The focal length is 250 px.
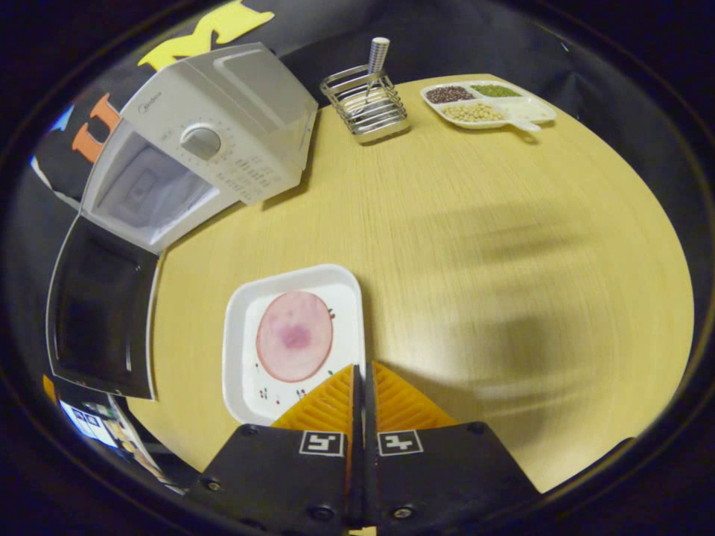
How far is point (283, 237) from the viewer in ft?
0.817

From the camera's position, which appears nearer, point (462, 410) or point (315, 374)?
point (462, 410)

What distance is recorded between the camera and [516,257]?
0.144 m

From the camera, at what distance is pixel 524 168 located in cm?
16.5

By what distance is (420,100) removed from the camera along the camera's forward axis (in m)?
0.267

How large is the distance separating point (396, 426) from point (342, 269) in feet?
0.403

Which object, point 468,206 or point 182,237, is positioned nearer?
point 468,206

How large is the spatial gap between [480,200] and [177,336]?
16.51 inches

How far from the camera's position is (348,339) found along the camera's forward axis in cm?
16.6

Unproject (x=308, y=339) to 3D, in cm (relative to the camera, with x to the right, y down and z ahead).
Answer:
(-3.8, 6.3, 17.5)

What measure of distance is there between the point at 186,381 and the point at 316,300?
247mm

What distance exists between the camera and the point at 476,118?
19.5 cm

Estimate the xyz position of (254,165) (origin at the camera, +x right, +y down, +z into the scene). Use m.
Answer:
(-0.111, -0.127, 0.219)

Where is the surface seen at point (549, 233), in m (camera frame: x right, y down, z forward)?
(0.149, -0.032, 0.138)

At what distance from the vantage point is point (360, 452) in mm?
65

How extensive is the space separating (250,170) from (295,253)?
0.121 meters

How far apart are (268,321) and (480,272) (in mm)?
178

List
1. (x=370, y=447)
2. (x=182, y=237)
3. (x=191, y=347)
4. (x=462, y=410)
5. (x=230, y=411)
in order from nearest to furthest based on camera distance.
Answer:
(x=370, y=447)
(x=462, y=410)
(x=230, y=411)
(x=191, y=347)
(x=182, y=237)

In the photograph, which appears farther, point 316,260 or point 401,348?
point 316,260

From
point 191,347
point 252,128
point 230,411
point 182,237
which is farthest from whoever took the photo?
point 182,237

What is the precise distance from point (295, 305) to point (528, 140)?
0.310 m

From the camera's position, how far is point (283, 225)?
0.258m

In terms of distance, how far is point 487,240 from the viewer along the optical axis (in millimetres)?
159
